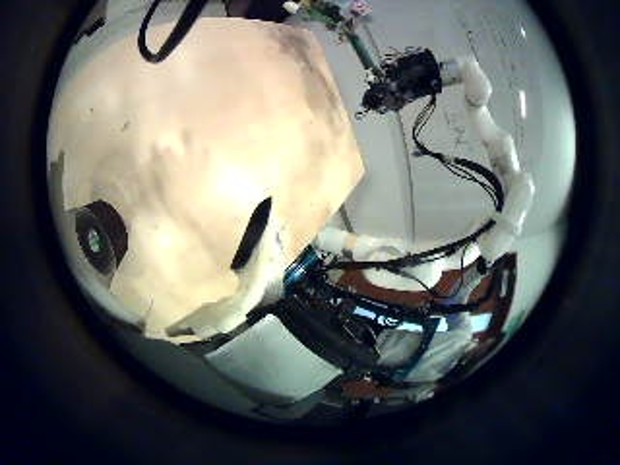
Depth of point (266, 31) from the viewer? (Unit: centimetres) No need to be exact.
Around 38 cm

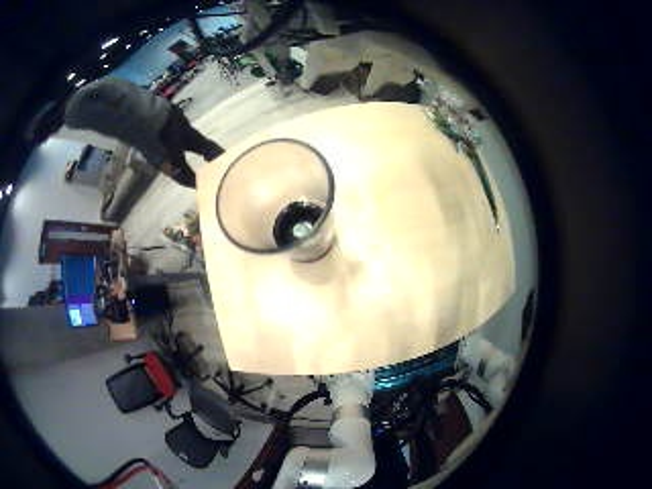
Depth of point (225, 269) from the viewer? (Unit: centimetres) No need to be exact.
Around 46 cm

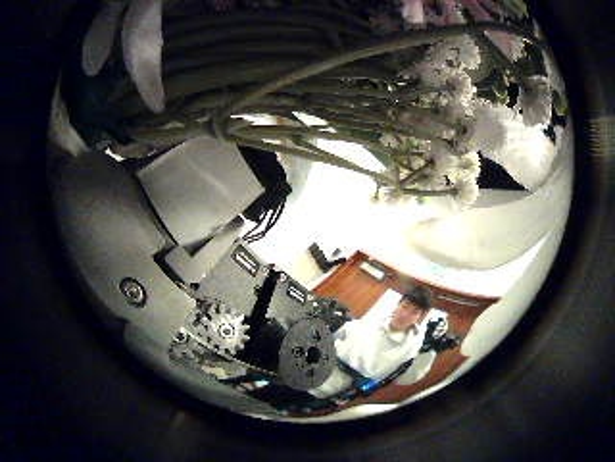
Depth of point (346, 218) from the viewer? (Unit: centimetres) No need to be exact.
Around 156 cm

